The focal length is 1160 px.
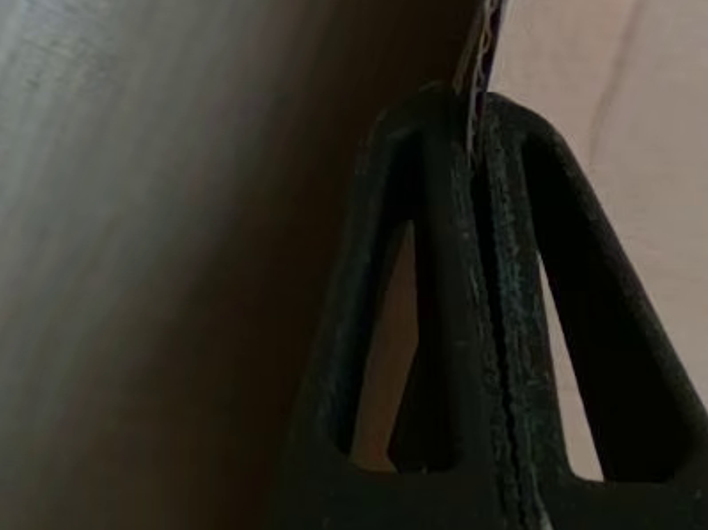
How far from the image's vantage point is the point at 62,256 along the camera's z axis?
0.149 meters

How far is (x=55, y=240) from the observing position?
0.148 metres

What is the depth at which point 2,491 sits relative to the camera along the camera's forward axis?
0.152 m

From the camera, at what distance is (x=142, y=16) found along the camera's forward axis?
147mm

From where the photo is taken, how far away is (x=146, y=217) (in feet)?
0.502

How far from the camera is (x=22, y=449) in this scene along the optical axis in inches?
5.99

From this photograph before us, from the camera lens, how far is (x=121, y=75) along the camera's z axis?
0.148 metres

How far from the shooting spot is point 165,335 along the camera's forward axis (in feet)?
0.519

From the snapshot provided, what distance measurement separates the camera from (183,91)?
15.2 centimetres
